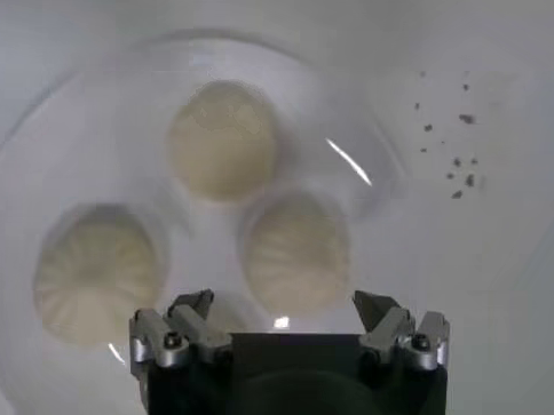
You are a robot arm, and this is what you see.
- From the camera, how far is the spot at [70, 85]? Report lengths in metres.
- Maybe 0.254 m.
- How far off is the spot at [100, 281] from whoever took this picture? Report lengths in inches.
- Maybe 9.0 in.
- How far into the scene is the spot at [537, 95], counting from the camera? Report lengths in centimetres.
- Its depth is about 35.9 cm.
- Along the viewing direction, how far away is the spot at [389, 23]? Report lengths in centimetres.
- Around 33.5 cm.
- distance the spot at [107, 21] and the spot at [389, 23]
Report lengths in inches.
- Roughly 9.4 in in a straight line.
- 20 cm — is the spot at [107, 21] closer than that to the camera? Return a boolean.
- False
